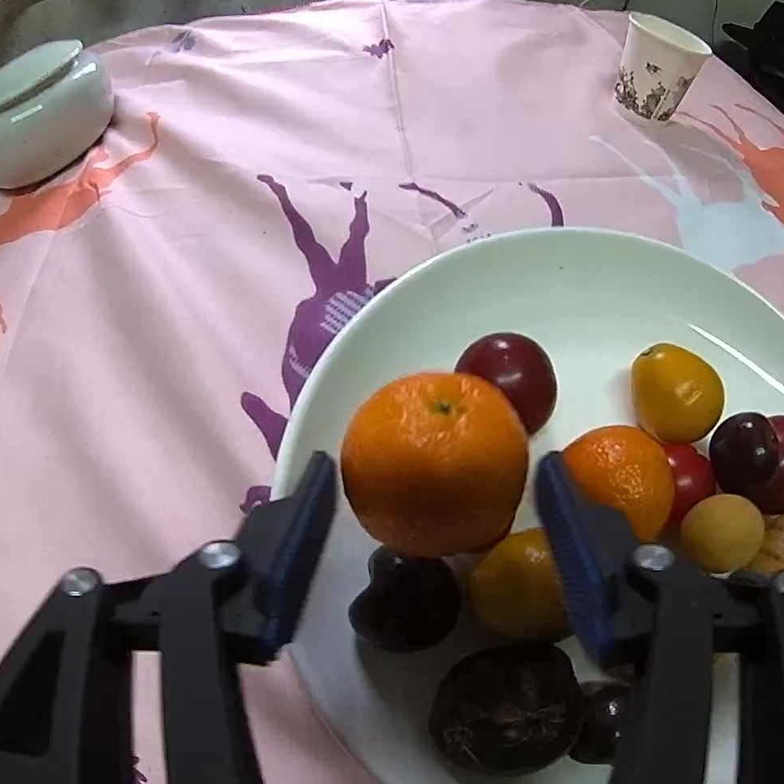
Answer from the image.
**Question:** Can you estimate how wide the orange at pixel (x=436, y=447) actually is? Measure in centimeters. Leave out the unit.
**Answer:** 4.4

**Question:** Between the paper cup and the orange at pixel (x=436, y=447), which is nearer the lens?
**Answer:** orange

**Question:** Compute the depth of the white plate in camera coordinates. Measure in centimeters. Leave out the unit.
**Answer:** 22.3

